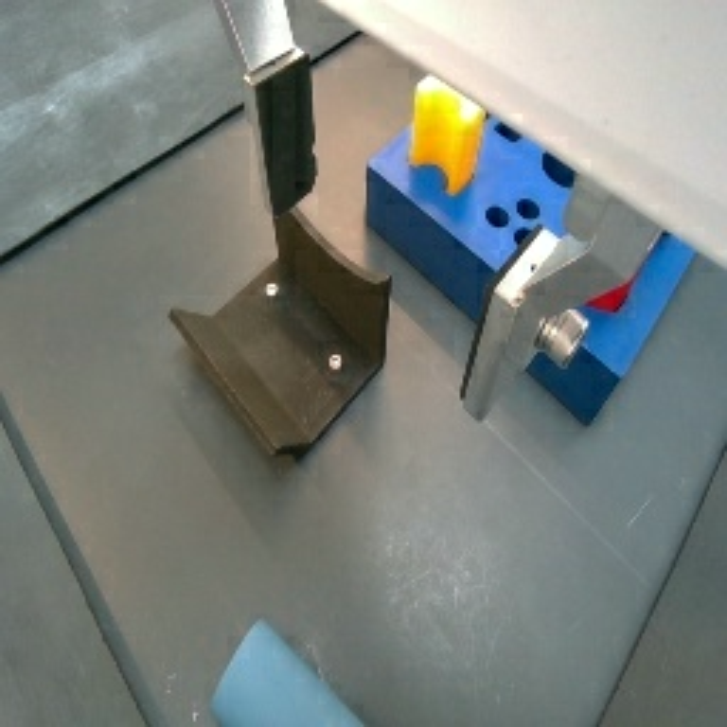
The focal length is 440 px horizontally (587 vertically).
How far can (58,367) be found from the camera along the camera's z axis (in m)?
0.341

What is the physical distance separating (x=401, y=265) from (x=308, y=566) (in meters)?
0.207

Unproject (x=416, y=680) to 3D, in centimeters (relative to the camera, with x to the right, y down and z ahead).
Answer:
(3.5, 13.6, 25.1)

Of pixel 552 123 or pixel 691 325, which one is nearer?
pixel 552 123

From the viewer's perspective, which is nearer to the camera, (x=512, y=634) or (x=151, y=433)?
(x=512, y=634)

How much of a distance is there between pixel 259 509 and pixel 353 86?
1.257 feet

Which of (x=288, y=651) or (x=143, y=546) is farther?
(x=143, y=546)

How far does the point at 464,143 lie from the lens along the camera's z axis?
329mm

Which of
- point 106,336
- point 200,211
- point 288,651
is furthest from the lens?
point 200,211

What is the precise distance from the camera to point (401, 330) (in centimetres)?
35.8

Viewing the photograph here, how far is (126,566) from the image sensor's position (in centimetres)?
27.7

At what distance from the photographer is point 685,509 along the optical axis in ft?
0.966

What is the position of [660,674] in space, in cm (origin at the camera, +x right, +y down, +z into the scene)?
(16.4, 12.6, 23.6)

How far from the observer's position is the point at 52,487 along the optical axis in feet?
0.982

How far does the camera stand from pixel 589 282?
0.307 feet

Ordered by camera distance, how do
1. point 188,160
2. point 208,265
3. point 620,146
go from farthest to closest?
point 188,160 > point 208,265 > point 620,146

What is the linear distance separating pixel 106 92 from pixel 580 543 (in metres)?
0.494

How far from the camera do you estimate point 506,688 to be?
0.818 feet

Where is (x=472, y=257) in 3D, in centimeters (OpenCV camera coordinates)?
(8.8, -6.0, 33.0)

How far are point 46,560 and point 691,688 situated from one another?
35.9 centimetres

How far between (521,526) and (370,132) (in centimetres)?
33.4

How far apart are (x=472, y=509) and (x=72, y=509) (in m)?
0.267

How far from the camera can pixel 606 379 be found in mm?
289
